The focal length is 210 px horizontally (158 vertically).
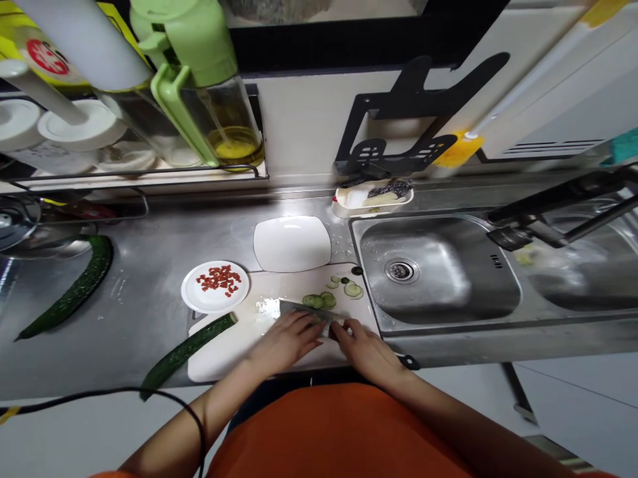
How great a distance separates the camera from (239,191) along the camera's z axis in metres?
0.512

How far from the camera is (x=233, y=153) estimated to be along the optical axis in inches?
10.13

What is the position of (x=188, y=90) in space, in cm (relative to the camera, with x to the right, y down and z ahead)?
(-11.5, -17.4, 16.9)

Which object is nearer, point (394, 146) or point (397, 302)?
point (394, 146)

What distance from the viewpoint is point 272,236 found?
49.7cm

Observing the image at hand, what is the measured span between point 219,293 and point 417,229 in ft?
2.175

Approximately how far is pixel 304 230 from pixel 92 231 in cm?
54.5

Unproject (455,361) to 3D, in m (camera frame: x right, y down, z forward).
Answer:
(0.281, 0.340, 0.491)

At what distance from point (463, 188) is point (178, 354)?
82.4 centimetres

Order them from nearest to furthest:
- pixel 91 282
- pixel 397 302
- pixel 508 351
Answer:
pixel 91 282 < pixel 508 351 < pixel 397 302

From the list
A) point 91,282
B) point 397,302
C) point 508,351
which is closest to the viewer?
point 91,282

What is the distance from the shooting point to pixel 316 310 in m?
0.465

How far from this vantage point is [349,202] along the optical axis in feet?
1.696

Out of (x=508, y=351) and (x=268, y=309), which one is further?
(x=508, y=351)

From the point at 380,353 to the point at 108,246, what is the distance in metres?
0.672

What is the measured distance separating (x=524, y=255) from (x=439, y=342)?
1.811 ft

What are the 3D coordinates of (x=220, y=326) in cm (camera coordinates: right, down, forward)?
(-19.6, 22.9, 40.3)

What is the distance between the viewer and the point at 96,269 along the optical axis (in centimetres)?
42.9

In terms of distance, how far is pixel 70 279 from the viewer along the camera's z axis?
1.457ft

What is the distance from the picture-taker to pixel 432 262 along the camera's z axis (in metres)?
0.750

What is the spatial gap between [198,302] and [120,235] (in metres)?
0.339

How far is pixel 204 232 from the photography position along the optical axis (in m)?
0.516

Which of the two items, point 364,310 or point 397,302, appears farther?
point 397,302
